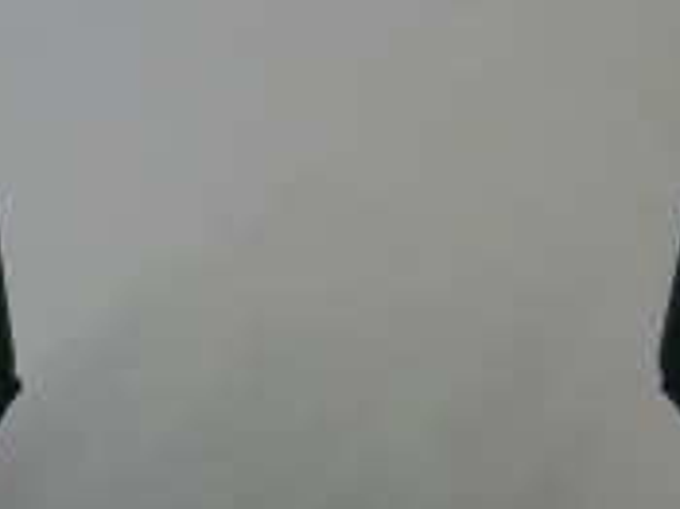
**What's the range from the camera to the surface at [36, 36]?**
It's about 23.2 cm away.

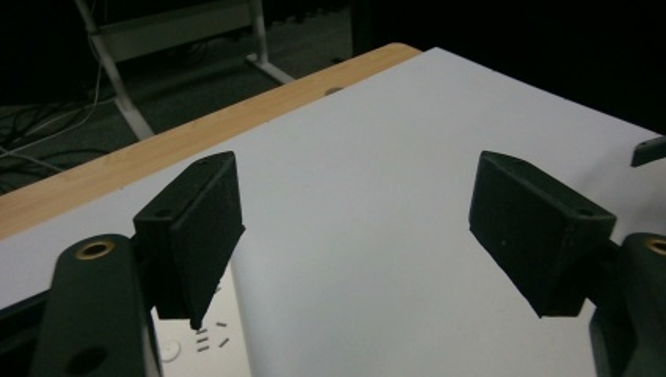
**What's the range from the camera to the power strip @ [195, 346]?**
It's about 23.9 cm away.

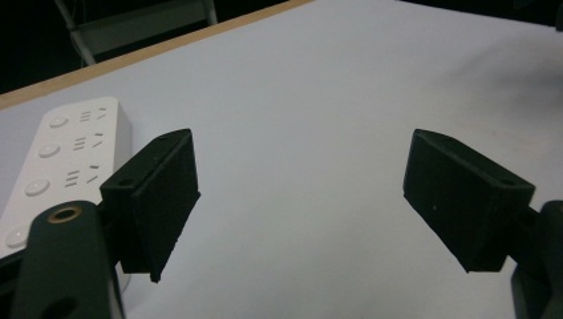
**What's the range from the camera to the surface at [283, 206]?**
It's about 22.2 cm away.

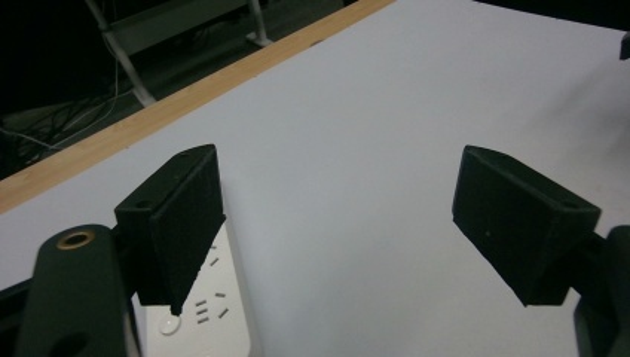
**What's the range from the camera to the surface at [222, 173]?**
It's about 35.9 cm away.

